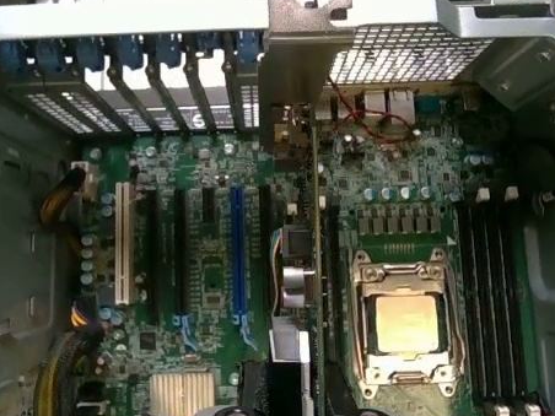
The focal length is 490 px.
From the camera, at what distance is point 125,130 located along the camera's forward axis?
0.348 m

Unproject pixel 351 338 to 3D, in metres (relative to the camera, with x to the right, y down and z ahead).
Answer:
(0.052, 0.091, 0.345)

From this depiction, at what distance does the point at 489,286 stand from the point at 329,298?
115 millimetres

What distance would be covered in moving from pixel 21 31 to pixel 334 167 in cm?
22.5

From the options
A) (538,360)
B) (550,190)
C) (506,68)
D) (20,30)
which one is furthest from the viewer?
(538,360)

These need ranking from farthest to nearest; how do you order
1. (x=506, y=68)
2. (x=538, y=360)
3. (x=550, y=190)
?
(x=538, y=360) > (x=550, y=190) > (x=506, y=68)

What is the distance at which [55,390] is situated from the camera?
10.23 inches

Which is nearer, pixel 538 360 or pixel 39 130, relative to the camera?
pixel 39 130

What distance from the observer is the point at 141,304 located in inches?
13.60

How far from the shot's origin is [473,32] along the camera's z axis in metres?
0.232

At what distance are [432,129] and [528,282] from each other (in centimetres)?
13.0

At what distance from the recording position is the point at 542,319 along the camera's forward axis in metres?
0.342

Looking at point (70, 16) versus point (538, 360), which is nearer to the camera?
point (70, 16)

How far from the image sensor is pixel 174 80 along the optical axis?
0.266 m

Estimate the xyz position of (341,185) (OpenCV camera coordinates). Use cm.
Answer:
(4.7, -1.7, 36.0)

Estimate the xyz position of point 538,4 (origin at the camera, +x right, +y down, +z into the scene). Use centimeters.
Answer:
(12.5, -9.8, 23.4)

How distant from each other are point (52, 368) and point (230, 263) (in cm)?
13.7

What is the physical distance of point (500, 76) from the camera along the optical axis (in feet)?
0.971

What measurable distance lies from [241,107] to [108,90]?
0.081m

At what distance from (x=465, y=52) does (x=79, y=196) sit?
0.912 feet

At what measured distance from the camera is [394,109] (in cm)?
33.7

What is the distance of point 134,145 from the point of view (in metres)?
0.359

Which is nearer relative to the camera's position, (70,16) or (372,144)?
(70,16)
